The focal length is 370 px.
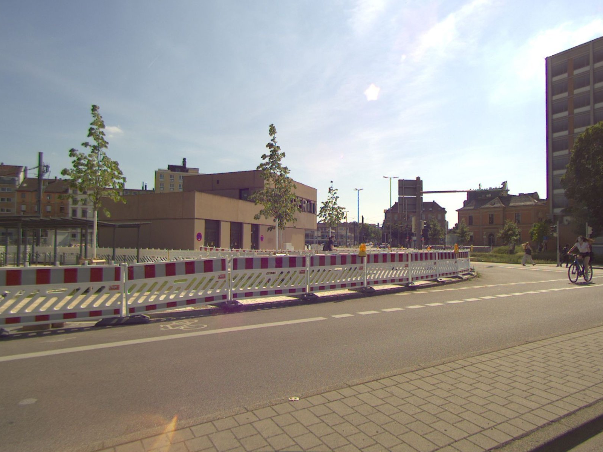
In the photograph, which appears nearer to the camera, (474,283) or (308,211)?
(474,283)

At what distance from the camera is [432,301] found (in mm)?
8960

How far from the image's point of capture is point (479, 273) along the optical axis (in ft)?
57.1

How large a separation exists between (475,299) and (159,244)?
21053mm

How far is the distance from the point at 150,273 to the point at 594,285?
524 inches

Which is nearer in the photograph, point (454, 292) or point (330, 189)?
point (454, 292)

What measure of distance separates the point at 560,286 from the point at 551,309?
193 inches

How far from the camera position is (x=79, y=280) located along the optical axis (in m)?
6.65

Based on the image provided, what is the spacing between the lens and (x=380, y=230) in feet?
208

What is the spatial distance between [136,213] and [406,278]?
20441mm

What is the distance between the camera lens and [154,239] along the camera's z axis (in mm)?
25045

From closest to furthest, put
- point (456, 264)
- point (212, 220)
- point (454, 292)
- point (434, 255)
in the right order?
point (454, 292) < point (434, 255) < point (456, 264) < point (212, 220)

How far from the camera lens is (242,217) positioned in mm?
29432

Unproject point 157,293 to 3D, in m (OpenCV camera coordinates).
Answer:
(-3.87, 1.76, 9.85)

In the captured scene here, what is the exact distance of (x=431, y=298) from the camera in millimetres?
9525

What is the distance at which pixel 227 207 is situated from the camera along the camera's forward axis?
27.4 meters

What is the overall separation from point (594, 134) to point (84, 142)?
5349 centimetres

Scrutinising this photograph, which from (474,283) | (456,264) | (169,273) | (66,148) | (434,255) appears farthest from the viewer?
(456,264)

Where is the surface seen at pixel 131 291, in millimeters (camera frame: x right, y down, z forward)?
(-4862, 1814, 10509)

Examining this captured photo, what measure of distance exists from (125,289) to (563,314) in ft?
37.2

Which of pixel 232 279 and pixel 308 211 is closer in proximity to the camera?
pixel 232 279

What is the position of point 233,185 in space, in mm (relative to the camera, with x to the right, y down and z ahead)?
(-6192, -3495, 33564)

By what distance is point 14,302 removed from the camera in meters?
8.54
